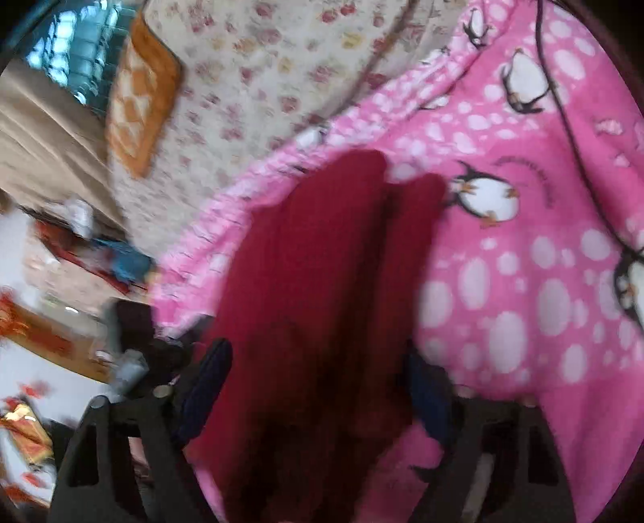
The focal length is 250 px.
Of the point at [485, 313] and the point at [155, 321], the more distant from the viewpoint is the point at [155, 321].
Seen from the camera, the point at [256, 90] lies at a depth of 280 millimeters.
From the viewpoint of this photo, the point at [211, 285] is 456 millimeters away.
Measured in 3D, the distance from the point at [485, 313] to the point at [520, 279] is 22 millimeters.
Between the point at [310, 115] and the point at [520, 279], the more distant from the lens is the point at [310, 115].
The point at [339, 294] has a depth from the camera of 107 millimeters.
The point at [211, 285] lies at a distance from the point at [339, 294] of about 406 millimeters.
